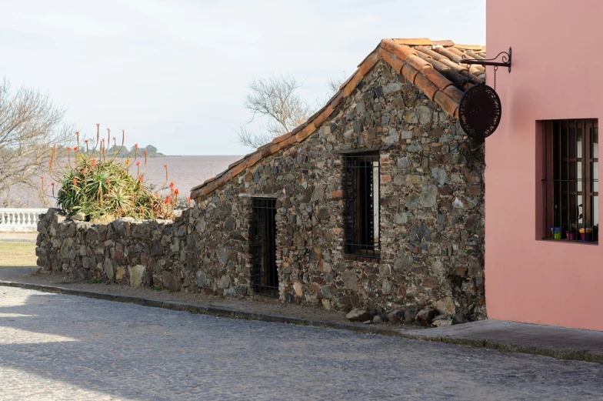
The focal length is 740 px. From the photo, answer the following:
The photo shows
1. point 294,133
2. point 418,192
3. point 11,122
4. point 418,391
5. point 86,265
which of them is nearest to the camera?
point 418,391

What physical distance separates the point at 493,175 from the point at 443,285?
1.73 metres

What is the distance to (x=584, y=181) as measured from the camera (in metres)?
8.88

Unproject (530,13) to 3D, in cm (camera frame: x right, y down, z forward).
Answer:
(291, -238, 940)

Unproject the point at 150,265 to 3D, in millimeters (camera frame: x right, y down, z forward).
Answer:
(-3288, 1406, 16062)

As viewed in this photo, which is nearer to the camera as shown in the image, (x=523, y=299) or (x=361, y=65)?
(x=523, y=299)

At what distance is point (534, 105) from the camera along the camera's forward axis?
366 inches

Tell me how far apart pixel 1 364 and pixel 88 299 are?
7.12 m

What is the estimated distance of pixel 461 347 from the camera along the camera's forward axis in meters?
8.73

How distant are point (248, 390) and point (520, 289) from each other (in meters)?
4.34

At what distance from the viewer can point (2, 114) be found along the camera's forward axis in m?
38.8

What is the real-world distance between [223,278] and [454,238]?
5700 millimetres

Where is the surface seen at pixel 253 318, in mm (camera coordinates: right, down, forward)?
(-806, 1972, 12375)

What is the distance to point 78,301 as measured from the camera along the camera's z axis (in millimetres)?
14930

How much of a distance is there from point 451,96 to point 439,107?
34 cm

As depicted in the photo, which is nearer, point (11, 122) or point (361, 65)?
point (361, 65)

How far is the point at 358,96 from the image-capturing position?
11781 mm

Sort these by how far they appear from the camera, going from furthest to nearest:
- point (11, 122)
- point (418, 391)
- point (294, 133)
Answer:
point (11, 122) > point (294, 133) > point (418, 391)

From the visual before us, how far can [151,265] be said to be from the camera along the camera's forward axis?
16.0 m

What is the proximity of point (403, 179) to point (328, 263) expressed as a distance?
2.17 m

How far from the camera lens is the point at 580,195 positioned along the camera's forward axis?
9.09 meters

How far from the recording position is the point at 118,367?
26.4 ft
